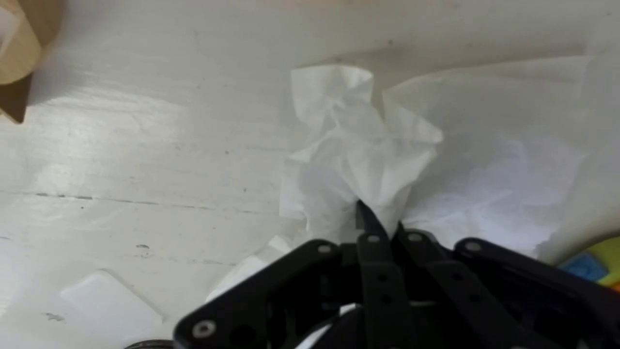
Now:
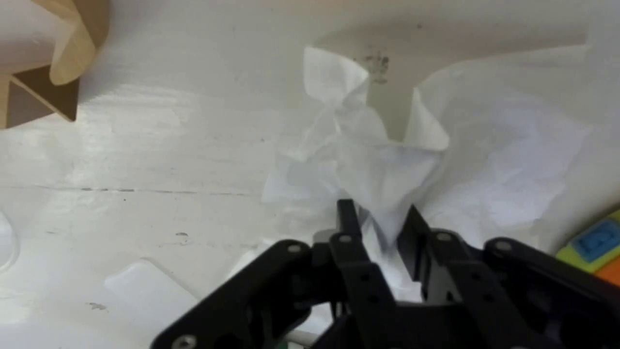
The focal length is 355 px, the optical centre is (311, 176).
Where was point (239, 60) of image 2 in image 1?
[202, 67]
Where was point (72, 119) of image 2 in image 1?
[20, 121]
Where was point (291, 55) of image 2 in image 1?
[258, 65]
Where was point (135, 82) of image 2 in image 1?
[92, 84]
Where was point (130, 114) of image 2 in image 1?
[87, 118]
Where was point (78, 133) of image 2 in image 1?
[29, 135]
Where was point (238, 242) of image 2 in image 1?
[202, 257]
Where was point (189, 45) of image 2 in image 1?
[150, 49]
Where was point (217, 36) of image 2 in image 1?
[180, 41]
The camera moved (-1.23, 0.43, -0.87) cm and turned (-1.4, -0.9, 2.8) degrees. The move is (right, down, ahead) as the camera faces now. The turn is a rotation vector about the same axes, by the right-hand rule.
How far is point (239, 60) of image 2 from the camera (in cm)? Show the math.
Match in image 1: (202, 67)
Lens distortion: small
Corrected for the turn = (202, 67) rotated by (1.4, 0.9, -2.8) degrees = (202, 63)
Disparity in x = 202 − 239 = -37 px
Pixels from centre = 202 − 311 = -109 px
Depth = (focal length × move right − pixels from centre × move ahead) / disparity = (355 × (-1.23) − (-109) × (-0.87)) / (-37) = (-436.65 − 94.83) / (-37) = -531.48 / (-37) = 14.4 cm
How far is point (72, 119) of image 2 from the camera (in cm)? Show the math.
Match in image 1: (20, 121)
Lens distortion: small
Corrected for the turn = (20, 121) rotated by (1.4, 0.9, -2.8) degrees = (26, 127)
Disparity in x = 26 − 72 = -46 px
Pixels from centre = 26 − 311 = -285 px
Depth = (focal length × move right − pixels from centre × move ahead) / disparity = (355 × (-1.23) − (-285) × (-0.87)) / (-46) = (-436.65 − 247.95) / (-46) = -684.6 / (-46) = 14.9 cm
